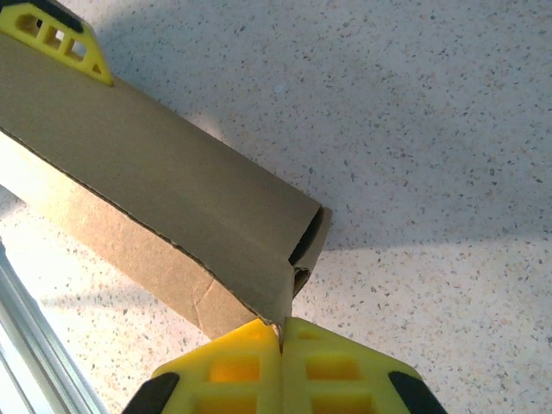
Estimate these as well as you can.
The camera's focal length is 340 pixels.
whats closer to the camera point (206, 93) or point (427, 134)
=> point (427, 134)
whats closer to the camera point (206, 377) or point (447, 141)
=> point (206, 377)
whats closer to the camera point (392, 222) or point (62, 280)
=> point (392, 222)
